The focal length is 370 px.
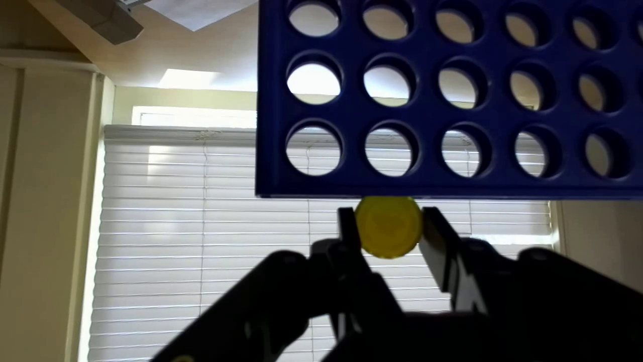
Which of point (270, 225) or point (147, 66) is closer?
point (147, 66)

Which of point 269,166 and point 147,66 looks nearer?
point 269,166

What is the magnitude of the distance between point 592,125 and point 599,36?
4.9 cm

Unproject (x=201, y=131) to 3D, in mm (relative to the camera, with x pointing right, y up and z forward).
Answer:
(-229, 99, 692)

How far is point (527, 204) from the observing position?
76.5cm

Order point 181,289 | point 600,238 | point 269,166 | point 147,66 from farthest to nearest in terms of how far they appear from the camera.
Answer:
point 600,238 → point 181,289 → point 147,66 → point 269,166

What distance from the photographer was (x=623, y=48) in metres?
0.18

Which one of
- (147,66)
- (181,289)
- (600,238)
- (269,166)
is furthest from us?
(600,238)

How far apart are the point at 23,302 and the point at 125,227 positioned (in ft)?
0.61

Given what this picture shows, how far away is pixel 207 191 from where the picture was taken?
2.247 feet

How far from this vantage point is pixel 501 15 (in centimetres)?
17.4

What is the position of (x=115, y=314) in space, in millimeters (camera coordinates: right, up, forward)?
(-362, -227, 641)

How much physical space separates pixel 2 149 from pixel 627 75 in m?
0.83

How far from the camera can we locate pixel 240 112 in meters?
0.74

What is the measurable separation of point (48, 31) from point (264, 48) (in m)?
0.71

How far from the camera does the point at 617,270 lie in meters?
0.74

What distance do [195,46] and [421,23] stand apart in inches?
16.69

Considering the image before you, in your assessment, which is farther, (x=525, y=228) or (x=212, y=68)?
(x=525, y=228)

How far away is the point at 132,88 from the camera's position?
0.72 m

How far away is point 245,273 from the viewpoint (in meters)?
0.68

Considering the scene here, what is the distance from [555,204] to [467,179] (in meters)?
0.72

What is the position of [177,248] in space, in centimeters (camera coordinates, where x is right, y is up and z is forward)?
(-26.5, -11.7, 66.6)

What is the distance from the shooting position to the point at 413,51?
0.17 metres
